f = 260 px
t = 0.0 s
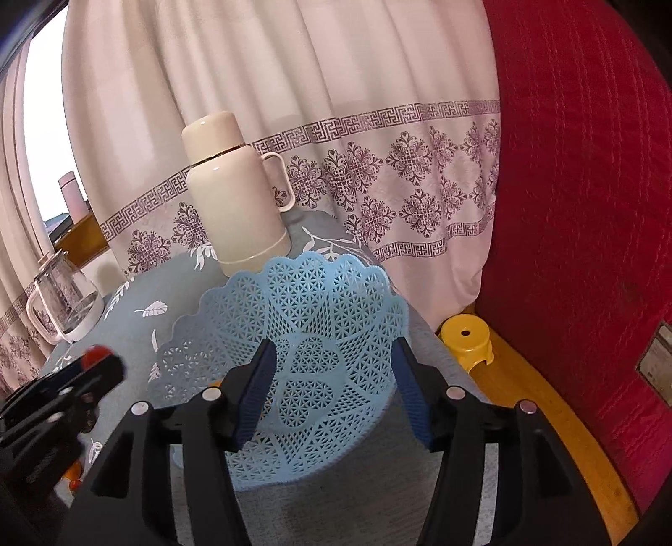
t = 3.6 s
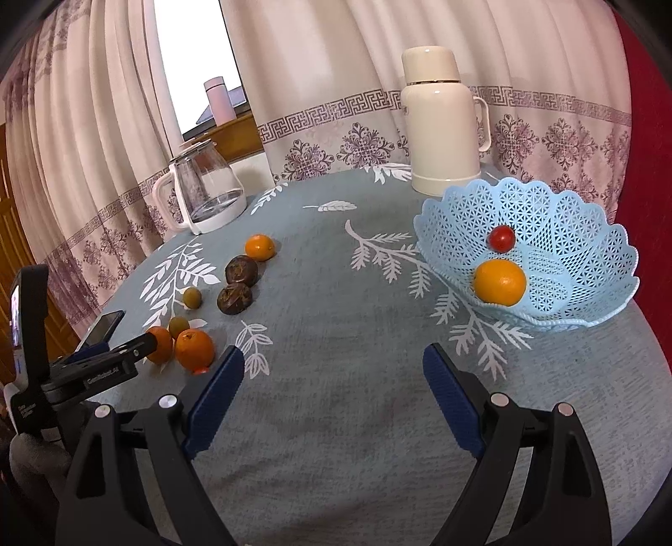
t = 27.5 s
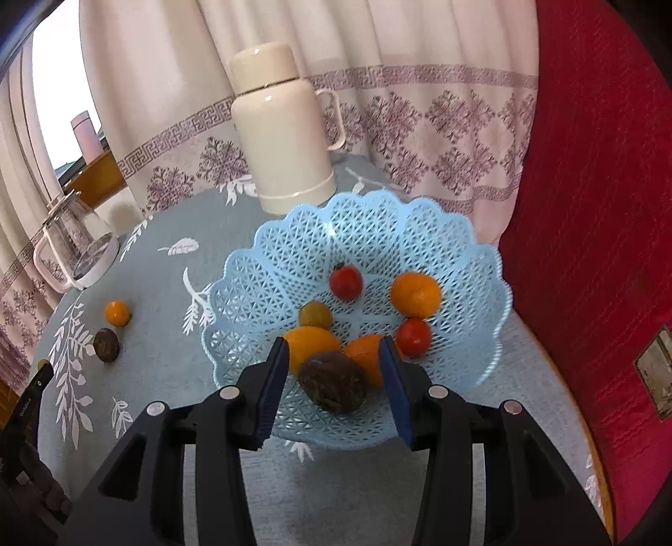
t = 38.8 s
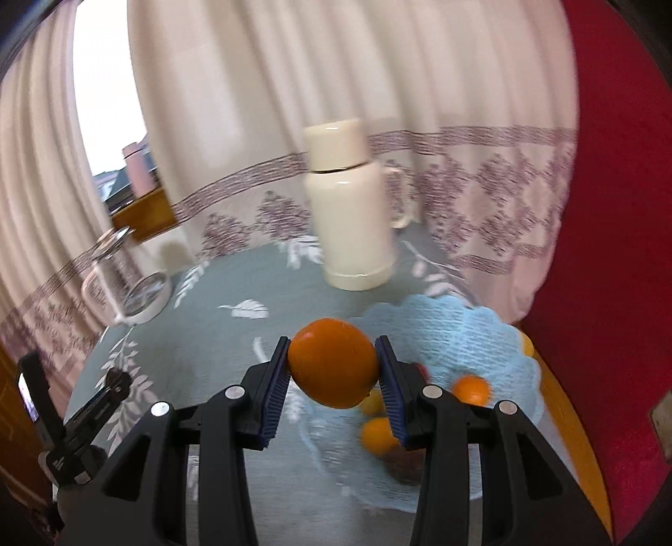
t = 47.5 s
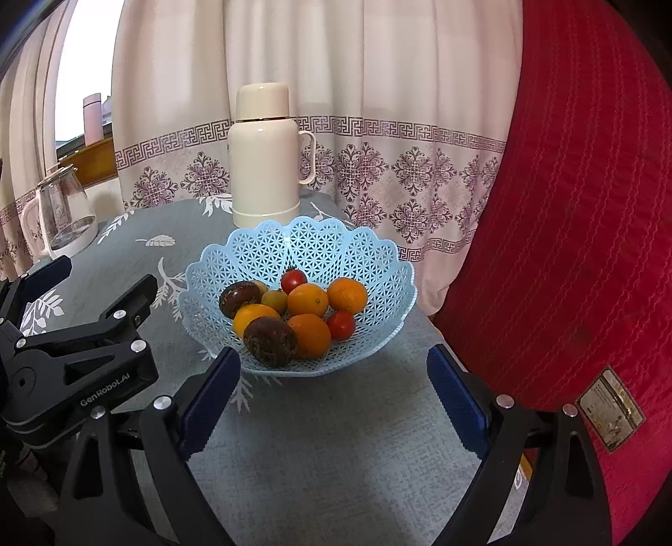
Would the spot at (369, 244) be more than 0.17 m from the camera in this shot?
yes

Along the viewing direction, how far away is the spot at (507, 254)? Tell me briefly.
Around 0.806 m.

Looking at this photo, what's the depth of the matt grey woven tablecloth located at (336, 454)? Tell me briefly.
Around 0.143 m.

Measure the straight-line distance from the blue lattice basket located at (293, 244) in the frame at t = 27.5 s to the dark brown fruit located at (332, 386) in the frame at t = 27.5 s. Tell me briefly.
~0.153 m

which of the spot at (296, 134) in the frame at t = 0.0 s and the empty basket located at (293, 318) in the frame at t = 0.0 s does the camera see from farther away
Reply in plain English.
The spot at (296, 134) in the frame at t = 0.0 s, I'd say.

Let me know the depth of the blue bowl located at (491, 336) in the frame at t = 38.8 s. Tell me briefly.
About 0.226 m.

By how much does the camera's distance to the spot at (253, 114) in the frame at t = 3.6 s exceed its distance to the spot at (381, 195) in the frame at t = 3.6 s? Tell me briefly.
by 0.106 m

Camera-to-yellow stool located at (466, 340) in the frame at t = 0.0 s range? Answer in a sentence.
It's roughly 0.844 m from the lens.

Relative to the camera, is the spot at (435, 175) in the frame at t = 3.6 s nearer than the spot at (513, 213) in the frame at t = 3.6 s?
no

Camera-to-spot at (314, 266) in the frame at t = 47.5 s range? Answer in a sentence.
The spot at (314, 266) in the frame at t = 47.5 s sits about 0.313 m away.

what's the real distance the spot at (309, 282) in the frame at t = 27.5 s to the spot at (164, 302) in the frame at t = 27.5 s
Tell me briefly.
approx 0.193 m

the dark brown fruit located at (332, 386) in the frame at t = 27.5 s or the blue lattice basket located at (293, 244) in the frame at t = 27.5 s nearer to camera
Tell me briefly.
Looks like the dark brown fruit.

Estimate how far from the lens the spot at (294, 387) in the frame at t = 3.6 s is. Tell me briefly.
Somewhere near 0.174 m.

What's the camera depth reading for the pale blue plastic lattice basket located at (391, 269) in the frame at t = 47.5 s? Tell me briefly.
Looks like 0.259 m.

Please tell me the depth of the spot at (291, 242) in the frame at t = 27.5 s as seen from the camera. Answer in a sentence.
I'd say 0.246 m.

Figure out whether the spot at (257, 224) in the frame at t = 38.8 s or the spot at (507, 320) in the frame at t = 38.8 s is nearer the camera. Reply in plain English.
Closer: the spot at (257, 224) in the frame at t = 38.8 s

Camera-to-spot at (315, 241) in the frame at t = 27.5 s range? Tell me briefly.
Close to 0.254 m.

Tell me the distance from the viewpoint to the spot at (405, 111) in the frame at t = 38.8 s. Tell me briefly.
Roughly 0.466 m from the viewpoint.

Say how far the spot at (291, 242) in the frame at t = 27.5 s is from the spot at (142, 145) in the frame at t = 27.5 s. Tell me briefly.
About 0.508 m.

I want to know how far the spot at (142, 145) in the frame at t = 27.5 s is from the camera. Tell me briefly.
0.413 m, roughly.

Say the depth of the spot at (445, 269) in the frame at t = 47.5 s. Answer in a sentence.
Its depth is about 0.963 m.

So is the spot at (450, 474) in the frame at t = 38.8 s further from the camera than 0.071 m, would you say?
no

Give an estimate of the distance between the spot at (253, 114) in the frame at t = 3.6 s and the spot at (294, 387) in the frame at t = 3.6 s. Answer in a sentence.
It's about 0.609 m.

